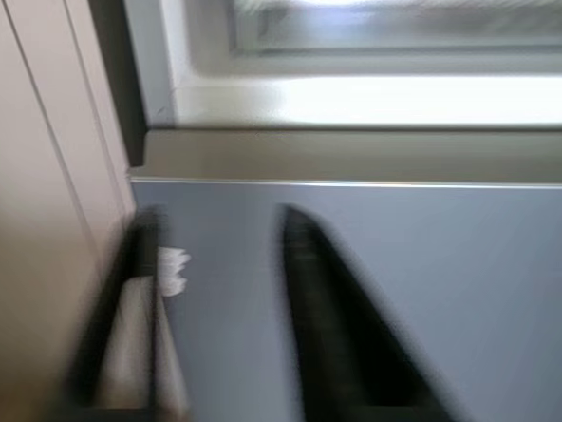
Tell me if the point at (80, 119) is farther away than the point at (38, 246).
No.

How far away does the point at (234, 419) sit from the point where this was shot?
About 927 millimetres.

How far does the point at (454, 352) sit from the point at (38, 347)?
About 628 millimetres.

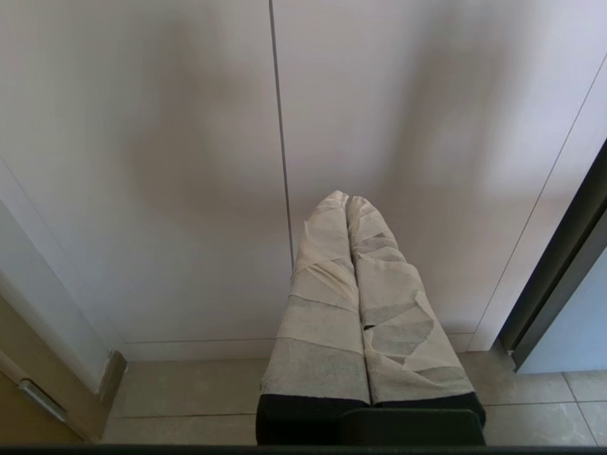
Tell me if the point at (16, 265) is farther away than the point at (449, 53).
Yes.

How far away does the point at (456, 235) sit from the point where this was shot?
About 804 millimetres.

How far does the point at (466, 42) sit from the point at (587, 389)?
About 984 millimetres.

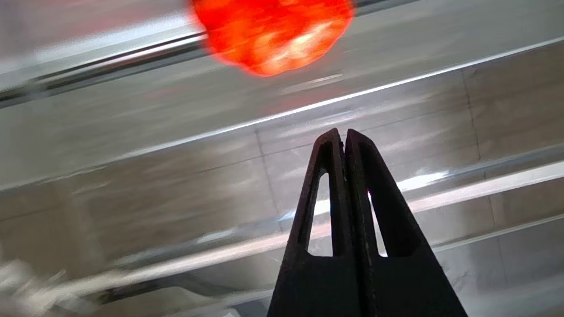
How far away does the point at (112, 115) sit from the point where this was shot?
About 298 millimetres.

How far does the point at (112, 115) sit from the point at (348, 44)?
About 186 millimetres.

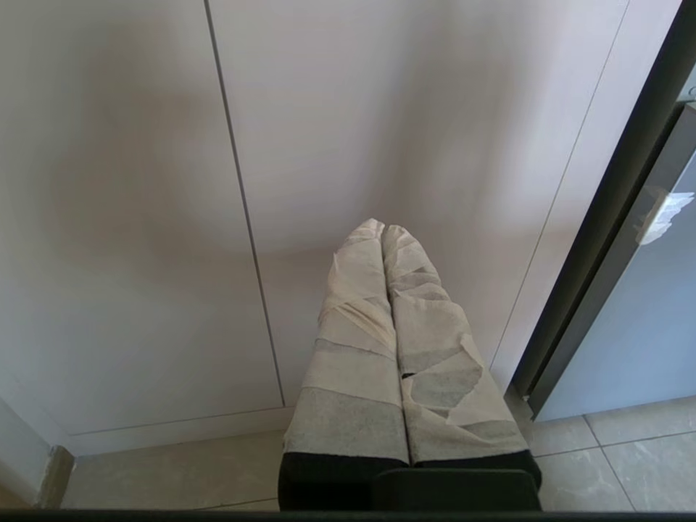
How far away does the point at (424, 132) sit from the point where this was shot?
About 598 millimetres.

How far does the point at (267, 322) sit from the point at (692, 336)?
About 806 millimetres.

